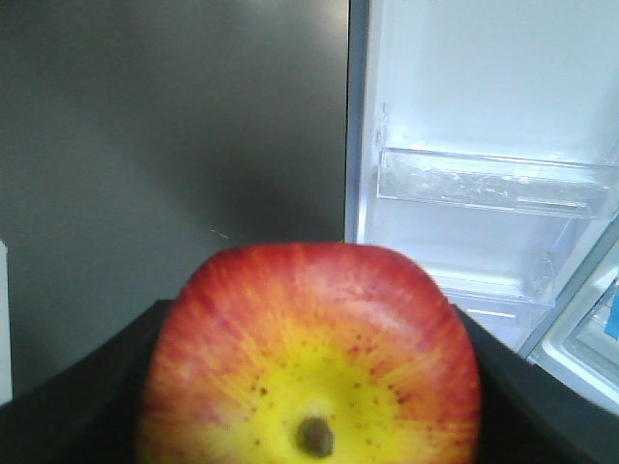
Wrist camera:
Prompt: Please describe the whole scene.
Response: A red and yellow apple with a dark spot at its end is in the foreground, with dark gripper parts on either side of it. Behind it is a plain dark grey surface on the left. On the right is a pale, white-lined interior with a transparent shelf or bin, resembling an open refrigerator.

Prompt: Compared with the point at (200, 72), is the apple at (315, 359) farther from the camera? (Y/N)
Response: N

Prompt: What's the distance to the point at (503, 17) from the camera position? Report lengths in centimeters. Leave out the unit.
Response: 46

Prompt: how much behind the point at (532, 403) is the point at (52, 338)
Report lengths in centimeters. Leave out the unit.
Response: 113

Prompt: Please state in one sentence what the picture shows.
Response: The picture shows a red and yellow apple between dark gripper parts, in front of a dark grey surface and a white interior with clear shelving.

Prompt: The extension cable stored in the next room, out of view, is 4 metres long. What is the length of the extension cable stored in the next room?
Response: The extension cable is 4 metres long.

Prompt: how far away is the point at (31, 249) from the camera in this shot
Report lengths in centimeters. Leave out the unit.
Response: 139

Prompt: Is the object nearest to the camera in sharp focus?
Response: No, the nearest object appears somewhat blurred.

